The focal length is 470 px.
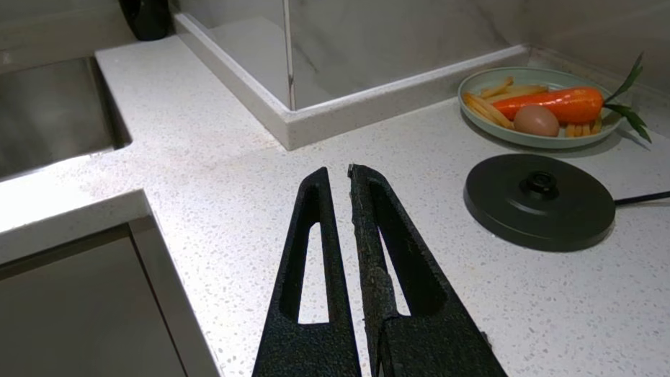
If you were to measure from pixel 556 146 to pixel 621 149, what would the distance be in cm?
8.8

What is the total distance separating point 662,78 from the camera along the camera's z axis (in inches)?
23.16

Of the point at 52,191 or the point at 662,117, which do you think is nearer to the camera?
the point at 52,191

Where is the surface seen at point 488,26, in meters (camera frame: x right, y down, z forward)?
(0.207, -0.220, 0.643)

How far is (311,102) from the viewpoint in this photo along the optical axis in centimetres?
55.8

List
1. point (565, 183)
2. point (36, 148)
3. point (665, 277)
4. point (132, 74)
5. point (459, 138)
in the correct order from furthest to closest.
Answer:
point (36, 148), point (132, 74), point (459, 138), point (565, 183), point (665, 277)

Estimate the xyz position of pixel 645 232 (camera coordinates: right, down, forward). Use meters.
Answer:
(0.290, 0.041, 0.447)

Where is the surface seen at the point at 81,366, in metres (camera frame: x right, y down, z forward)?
(-0.350, 0.245, 0.612)

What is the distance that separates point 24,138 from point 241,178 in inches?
23.48

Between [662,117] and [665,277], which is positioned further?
[662,117]

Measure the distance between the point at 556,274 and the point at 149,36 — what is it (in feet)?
2.565

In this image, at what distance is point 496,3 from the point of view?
62.7 cm

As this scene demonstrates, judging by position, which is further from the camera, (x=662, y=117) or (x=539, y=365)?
(x=662, y=117)

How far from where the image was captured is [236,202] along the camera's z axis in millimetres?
483

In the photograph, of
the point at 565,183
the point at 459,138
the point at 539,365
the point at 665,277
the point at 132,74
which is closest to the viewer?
the point at 539,365

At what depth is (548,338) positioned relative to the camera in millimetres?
355

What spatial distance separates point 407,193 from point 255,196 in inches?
6.32

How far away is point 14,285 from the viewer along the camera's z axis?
499mm

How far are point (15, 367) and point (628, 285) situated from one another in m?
0.683

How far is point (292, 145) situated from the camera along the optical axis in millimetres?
558

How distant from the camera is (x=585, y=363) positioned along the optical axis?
13.33 inches

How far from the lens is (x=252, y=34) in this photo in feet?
1.880

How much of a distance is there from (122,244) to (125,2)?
1.639 feet
